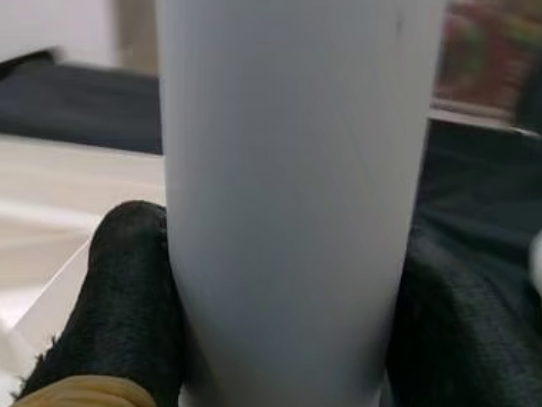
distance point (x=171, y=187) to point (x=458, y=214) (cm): 40
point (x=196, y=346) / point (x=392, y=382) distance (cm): 3
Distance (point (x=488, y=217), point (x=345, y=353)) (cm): 40
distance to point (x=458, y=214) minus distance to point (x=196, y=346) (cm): 37
